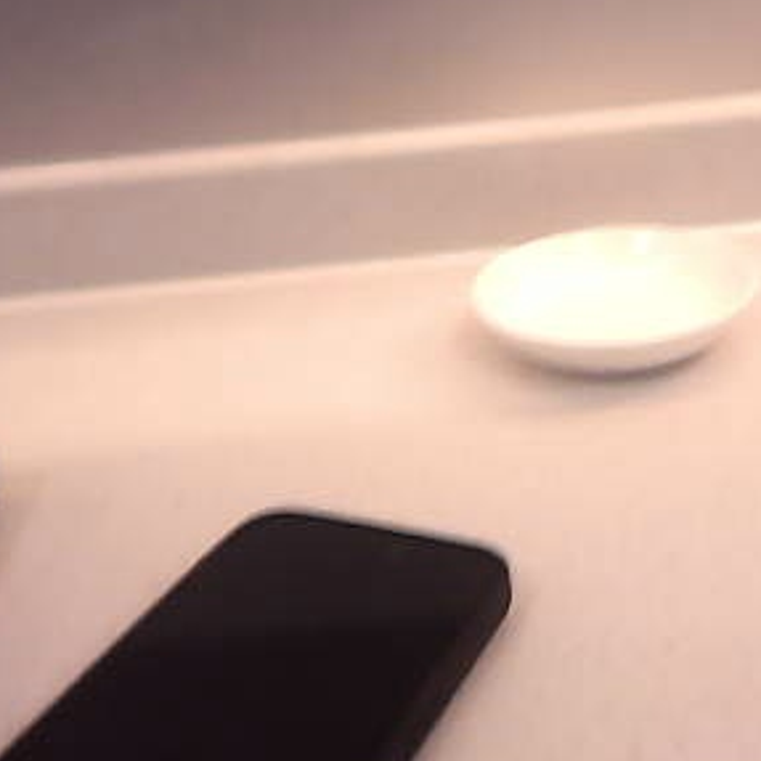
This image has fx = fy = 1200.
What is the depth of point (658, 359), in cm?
39.7
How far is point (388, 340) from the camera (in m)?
0.45
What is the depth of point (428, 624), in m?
0.28
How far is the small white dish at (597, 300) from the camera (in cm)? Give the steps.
Actual size ≈ 9.8 cm
Edges: (473, 299), (751, 299)
Size in pixels = 751 − 473 = 278 px
Distance from the camera = focal length × actual size ÷ size in pixels = 1200 × 9.8 ÷ 278 = 42.3 cm
